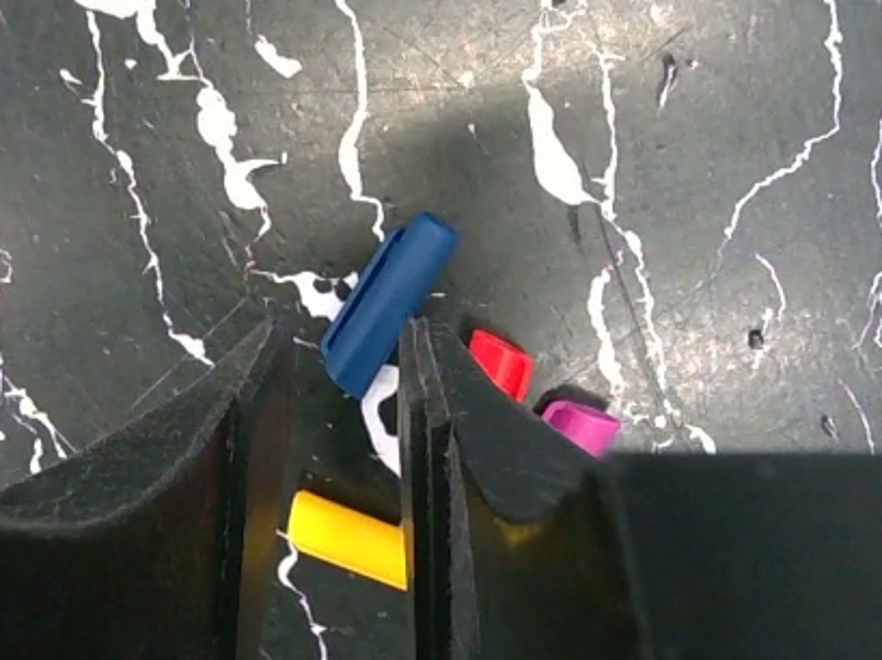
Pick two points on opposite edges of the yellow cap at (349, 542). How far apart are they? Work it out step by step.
Physical span ≈ 1.4 cm
Edges: (340, 569), (361, 512)
Span in the image = sqrt((361 - 340)^2 + (569 - 512)^2) = 61 px
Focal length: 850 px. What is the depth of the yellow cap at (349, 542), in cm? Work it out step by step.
Depth = focal length * physical span / span in the image = 850 * 1.4 / 61 = 19.5 cm
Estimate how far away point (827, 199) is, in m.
0.181
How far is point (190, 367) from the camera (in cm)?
19.6
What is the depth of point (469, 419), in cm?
9.4
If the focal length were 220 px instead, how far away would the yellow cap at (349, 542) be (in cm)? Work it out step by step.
Depth = focal length * physical span / span in the image = 220 * 1.4 / 61 = 5.0 cm
